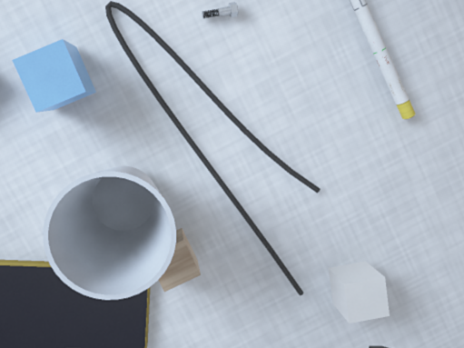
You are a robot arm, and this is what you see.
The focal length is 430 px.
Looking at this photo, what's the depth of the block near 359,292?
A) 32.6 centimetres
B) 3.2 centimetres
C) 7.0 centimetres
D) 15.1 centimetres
A
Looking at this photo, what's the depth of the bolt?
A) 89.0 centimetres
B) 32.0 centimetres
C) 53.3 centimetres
B
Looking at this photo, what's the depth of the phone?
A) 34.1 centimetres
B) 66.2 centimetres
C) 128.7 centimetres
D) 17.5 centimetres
A
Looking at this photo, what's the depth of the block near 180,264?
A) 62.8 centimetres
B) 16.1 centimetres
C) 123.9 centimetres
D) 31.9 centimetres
D
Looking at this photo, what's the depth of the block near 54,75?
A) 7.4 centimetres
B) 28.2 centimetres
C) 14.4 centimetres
B
